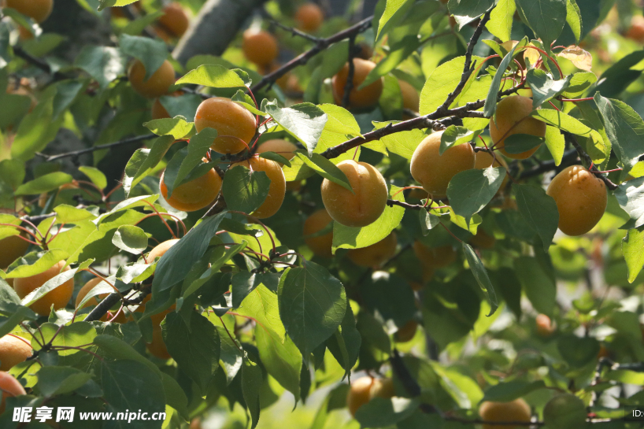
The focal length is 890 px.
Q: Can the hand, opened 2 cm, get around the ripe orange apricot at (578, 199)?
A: nope
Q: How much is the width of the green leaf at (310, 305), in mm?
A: The green leaf at (310, 305): about 42 mm.
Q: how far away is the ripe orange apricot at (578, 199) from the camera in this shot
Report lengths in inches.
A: Approximately 24.4 in.
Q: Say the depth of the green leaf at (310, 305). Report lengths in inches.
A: About 22.1 in from the camera.
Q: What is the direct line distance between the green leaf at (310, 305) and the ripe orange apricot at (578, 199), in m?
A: Estimated: 0.199 m.
